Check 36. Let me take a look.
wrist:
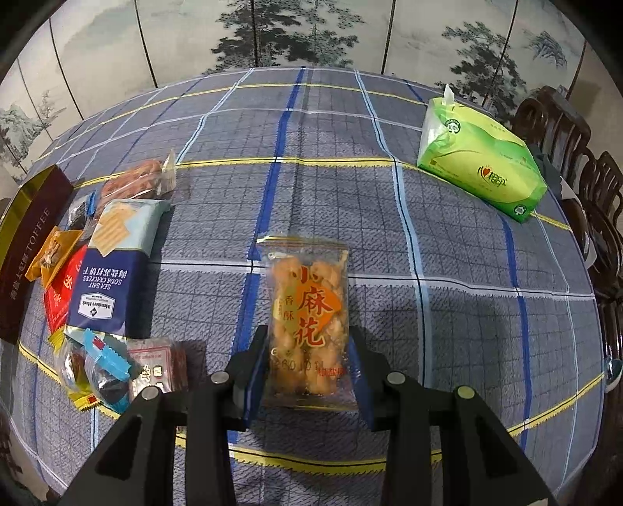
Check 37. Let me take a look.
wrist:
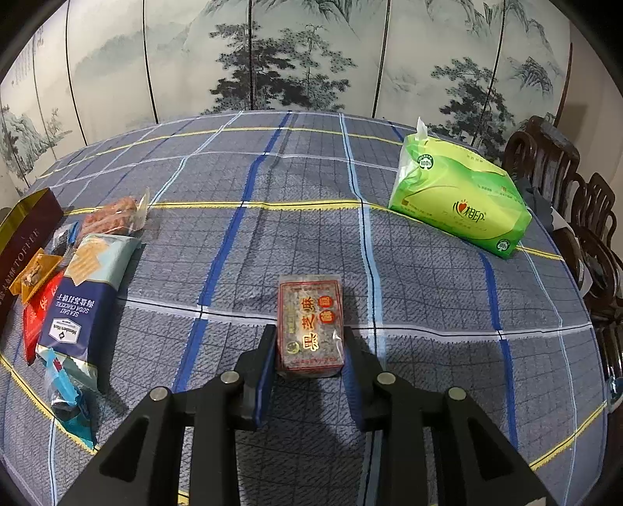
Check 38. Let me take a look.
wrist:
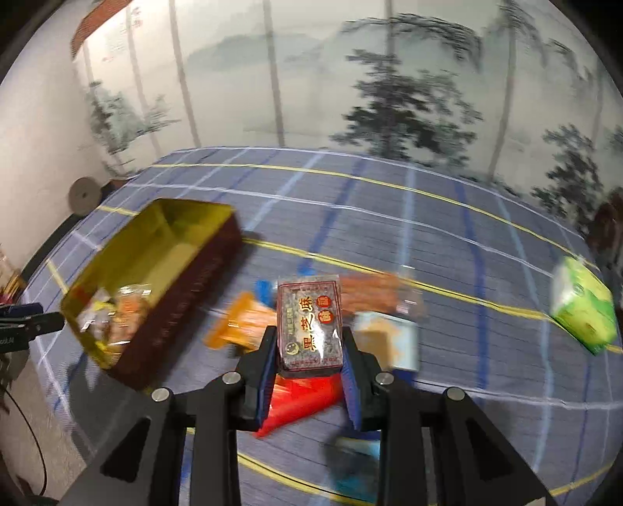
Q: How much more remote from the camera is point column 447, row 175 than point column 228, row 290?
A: ~177 mm
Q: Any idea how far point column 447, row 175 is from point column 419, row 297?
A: ~369 mm
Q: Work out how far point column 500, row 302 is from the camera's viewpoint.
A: ~210 mm
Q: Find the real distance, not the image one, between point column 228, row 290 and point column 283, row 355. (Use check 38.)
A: ~166 mm
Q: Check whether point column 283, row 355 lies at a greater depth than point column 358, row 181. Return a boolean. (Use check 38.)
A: false
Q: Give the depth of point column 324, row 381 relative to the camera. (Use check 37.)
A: ~111 mm
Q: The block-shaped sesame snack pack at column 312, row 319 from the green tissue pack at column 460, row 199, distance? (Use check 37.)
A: ~155 mm
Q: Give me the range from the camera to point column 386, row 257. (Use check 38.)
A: ~268 mm
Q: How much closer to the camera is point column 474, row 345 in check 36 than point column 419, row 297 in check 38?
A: 91 mm
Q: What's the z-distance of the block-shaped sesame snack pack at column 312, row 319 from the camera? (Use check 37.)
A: ~110 mm
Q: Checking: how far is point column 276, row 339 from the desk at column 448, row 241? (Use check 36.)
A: ~140 mm
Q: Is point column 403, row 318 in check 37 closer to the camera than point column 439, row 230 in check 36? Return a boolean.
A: true
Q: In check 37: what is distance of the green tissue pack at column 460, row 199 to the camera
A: ~160 mm
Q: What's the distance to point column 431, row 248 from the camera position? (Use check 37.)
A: ~169 mm
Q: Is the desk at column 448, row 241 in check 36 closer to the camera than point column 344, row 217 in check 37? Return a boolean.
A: true
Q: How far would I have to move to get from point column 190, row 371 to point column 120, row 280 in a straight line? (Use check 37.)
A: ~92 mm
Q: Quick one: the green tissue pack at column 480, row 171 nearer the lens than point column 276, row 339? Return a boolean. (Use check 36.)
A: false
